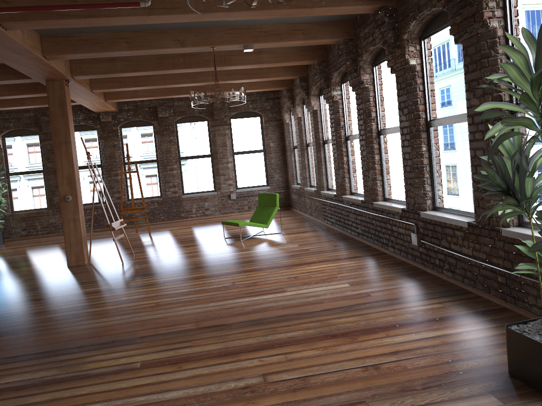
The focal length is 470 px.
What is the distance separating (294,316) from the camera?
14.2 ft

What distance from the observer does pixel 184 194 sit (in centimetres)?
1295

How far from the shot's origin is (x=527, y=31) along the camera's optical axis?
258 cm

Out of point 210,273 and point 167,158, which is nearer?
point 210,273

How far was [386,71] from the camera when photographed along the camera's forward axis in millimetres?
6501

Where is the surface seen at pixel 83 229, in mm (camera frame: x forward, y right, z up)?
(7932, -3165, -810)

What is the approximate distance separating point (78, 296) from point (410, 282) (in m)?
3.98

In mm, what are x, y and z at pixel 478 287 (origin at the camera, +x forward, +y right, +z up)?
(4472, 1981, -1017)

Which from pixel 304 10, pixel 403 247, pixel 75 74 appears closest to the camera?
pixel 304 10

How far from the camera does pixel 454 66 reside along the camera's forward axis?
15.9 feet

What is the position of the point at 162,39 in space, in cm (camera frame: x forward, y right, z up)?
(647, -150, 196)

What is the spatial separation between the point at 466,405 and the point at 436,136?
3.29 metres

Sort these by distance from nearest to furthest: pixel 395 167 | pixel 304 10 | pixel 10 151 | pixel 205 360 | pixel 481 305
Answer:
pixel 304 10, pixel 205 360, pixel 481 305, pixel 395 167, pixel 10 151

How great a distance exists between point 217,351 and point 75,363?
1.14m

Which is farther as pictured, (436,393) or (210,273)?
(210,273)

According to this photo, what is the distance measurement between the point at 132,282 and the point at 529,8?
5.43 meters

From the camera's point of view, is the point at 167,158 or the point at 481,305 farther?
the point at 167,158

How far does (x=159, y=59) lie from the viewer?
7891mm

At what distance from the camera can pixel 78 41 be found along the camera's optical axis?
6297 millimetres

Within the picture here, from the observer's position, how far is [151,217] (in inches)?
499

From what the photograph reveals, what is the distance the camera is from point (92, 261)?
8.08 meters

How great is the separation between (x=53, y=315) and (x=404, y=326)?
3707mm

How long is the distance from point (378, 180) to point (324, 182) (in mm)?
2939
